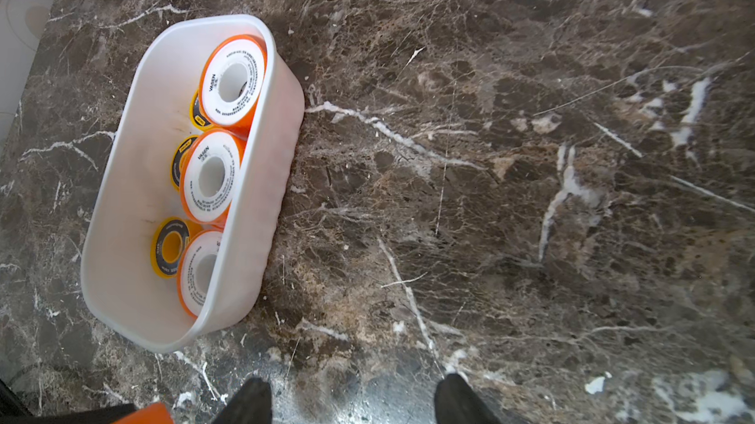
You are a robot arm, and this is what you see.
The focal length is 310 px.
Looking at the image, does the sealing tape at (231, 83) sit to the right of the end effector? no
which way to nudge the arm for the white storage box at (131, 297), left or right Left!
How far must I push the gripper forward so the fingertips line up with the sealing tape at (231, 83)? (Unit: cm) The sealing tape at (231, 83) is 21.3 centimeters ahead.
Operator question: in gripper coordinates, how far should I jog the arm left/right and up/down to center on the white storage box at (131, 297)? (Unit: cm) You'd move 20.1 centimeters left and 9.5 centimeters down.
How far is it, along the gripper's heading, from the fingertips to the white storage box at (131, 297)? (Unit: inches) The white storage box at (131, 297): 6.0 inches.
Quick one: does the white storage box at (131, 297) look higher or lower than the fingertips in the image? The white storage box at (131, 297) is higher in the image.
